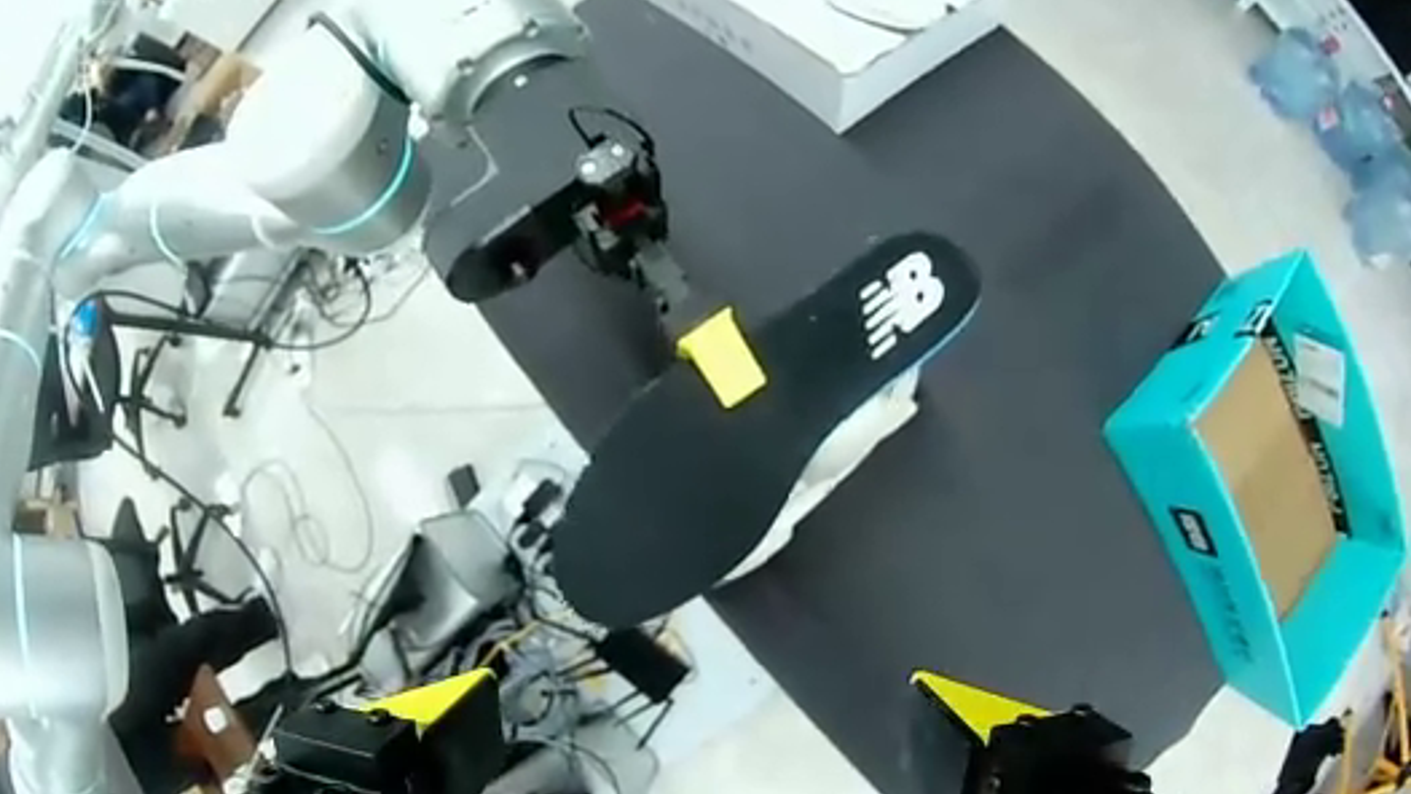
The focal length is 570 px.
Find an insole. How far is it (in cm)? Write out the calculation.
Position in the image: (744, 425)
Opposite edges: (676, 344), (805, 465)
Span in pixels = √((805 - 676)² + (465 - 344)²) = 177 px
Real span ≈ 7.8 cm
Distance = focal length × real span / span in pixels = 570 × 7.8 / 177 = 25.1 cm
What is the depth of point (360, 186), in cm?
24.0
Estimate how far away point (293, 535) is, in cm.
153.6
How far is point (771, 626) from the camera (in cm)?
53.7
